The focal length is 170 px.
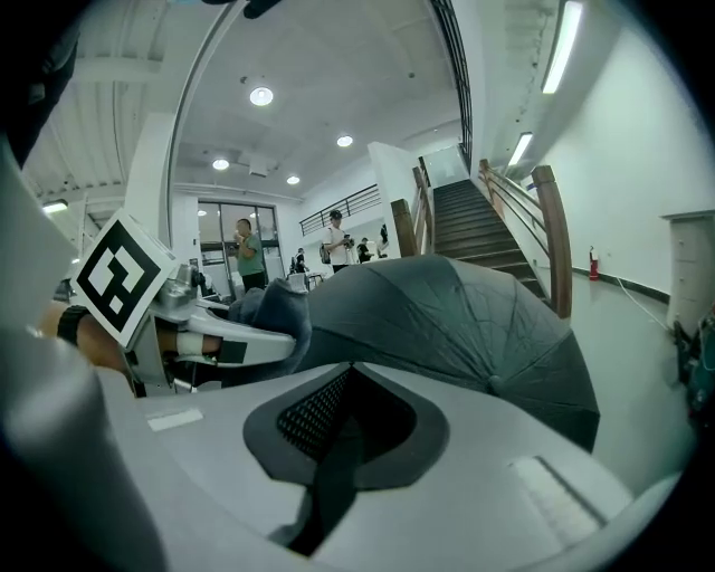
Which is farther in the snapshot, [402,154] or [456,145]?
[456,145]

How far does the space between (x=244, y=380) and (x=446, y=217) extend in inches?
145.51

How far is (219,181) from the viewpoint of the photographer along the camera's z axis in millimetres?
5008

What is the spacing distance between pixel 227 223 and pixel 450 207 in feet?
25.108

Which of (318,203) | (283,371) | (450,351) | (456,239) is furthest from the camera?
(318,203)

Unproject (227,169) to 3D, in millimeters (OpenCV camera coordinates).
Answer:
(-4620, -4058, 4639)

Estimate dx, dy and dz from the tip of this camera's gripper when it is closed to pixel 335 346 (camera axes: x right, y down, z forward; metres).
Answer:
(-0.018, 0.035, 0.110)

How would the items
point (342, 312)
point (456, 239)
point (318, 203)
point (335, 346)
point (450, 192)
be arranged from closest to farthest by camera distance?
point (335, 346) < point (342, 312) < point (456, 239) < point (450, 192) < point (318, 203)

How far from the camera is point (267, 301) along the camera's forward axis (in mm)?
150

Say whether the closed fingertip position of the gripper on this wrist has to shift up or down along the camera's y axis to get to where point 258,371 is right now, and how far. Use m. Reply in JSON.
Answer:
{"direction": "down", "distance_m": 0.038}

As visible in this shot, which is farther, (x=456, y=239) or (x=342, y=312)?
(x=456, y=239)

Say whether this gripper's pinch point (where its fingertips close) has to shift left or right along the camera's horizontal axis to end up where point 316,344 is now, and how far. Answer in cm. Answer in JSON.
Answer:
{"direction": "left", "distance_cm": 4.6}

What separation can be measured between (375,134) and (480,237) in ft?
17.658

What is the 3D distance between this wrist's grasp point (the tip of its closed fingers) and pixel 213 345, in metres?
0.103

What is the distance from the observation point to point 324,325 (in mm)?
242

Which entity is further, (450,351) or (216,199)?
(216,199)

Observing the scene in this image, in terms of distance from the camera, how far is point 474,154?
266.1 cm

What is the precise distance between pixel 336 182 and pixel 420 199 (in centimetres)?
515.9

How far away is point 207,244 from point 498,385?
7687 millimetres

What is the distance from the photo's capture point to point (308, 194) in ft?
25.204

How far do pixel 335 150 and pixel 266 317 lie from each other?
7259 millimetres

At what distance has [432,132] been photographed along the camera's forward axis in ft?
14.719

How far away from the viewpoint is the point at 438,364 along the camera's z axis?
17.4cm

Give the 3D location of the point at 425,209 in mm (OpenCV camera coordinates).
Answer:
(1373, -1383, 3011)

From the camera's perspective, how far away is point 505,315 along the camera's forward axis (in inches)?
8.18

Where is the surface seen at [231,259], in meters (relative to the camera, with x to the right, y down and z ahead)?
(-4.830, -0.823, 5.820)

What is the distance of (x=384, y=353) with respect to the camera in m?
0.195
